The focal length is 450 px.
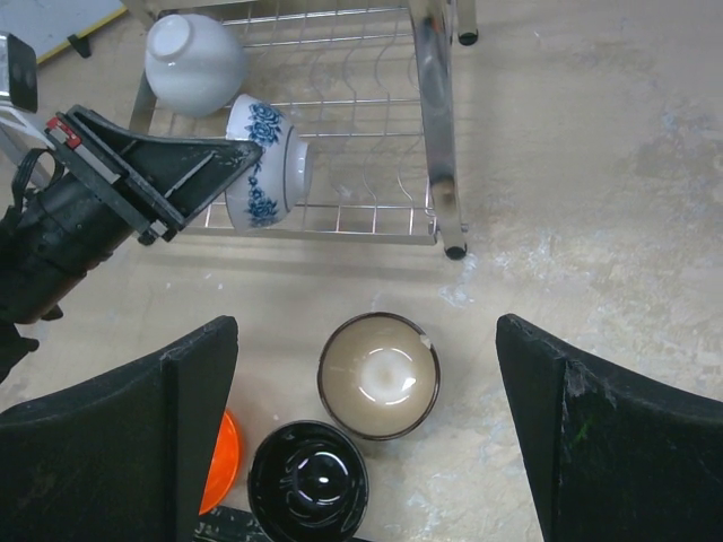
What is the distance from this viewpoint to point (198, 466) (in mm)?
117

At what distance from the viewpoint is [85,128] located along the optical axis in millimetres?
280

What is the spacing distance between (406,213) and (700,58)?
345 millimetres

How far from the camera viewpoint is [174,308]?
52.7 cm

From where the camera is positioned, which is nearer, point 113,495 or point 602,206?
point 113,495

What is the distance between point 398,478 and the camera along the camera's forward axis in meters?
0.427

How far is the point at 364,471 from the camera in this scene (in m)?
0.379

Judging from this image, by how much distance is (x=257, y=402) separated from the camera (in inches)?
18.78

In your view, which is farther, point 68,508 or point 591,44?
point 591,44

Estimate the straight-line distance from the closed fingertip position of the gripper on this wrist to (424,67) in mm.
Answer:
183

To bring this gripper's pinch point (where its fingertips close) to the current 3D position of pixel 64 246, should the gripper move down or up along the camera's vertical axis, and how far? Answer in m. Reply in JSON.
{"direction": "up", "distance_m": 0.036}

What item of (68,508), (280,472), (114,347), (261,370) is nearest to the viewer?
(68,508)

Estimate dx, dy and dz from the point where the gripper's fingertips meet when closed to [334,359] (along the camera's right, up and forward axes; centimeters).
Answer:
(-3.1, -6.2, 27.1)

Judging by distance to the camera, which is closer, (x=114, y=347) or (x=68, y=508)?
(x=68, y=508)

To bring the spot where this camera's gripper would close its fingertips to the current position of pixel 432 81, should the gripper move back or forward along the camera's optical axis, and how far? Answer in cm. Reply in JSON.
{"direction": "forward", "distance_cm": 11.7}

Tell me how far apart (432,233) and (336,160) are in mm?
185

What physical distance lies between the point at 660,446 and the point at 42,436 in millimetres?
90

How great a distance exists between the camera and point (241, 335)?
1.638 feet

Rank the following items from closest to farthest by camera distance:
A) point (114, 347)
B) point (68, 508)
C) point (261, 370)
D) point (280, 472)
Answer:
point (68, 508), point (280, 472), point (261, 370), point (114, 347)

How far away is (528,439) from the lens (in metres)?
0.120

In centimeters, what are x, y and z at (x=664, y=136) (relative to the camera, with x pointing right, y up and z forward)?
(30.1, 14.4, 44.6)

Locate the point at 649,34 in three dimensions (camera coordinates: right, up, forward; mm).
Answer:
(303, 263, 474)

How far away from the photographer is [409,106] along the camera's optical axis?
52.0cm

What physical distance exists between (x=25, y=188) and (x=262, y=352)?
26.9 cm

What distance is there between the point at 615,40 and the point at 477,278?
12.14 inches

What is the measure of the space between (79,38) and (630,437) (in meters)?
0.846

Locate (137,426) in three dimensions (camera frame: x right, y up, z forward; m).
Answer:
(-0.047, -0.030, 0.088)
